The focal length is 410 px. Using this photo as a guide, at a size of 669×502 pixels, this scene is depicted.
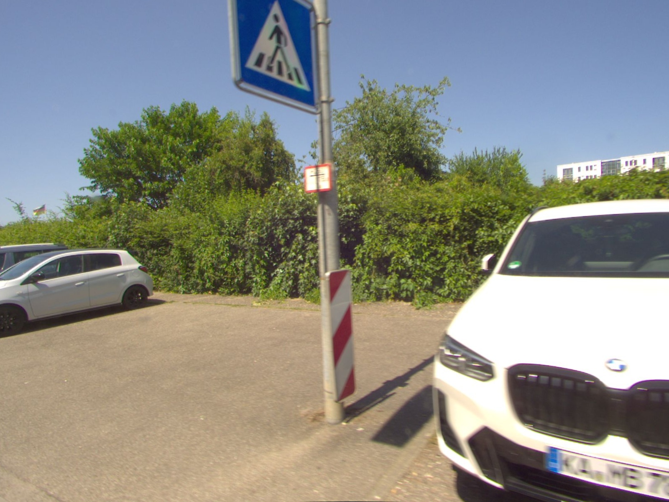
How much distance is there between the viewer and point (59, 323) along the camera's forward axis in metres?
8.74

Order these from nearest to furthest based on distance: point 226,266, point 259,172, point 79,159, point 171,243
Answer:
point 226,266 < point 171,243 < point 259,172 < point 79,159

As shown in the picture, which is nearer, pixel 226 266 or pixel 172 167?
pixel 226 266

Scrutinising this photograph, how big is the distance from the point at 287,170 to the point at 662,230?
13382 millimetres

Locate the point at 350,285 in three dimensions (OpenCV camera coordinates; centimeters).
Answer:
(13, 27, 333)

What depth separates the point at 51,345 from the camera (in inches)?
265

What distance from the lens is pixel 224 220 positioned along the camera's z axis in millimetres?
11085

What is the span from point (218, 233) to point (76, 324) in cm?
376

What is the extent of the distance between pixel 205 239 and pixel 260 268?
2.15 metres

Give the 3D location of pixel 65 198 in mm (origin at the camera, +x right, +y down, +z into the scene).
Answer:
(-11096, -2066, 17438)

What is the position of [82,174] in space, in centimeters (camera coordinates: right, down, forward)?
(-1534, -450, 2574)

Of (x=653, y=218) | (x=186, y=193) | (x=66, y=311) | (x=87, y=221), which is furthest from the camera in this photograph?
(x=186, y=193)

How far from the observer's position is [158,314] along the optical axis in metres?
8.74

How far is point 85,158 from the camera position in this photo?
2189cm

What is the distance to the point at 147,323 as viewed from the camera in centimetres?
785

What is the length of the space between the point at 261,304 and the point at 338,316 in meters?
2.44

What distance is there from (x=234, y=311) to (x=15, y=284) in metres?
4.13

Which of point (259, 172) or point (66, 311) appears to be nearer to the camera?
point (66, 311)

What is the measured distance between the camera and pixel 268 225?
1019 cm

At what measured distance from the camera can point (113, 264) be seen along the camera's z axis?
10.2m

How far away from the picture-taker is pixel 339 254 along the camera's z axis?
9.94 meters

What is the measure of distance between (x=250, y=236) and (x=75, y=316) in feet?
13.9

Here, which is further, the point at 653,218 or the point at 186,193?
the point at 186,193
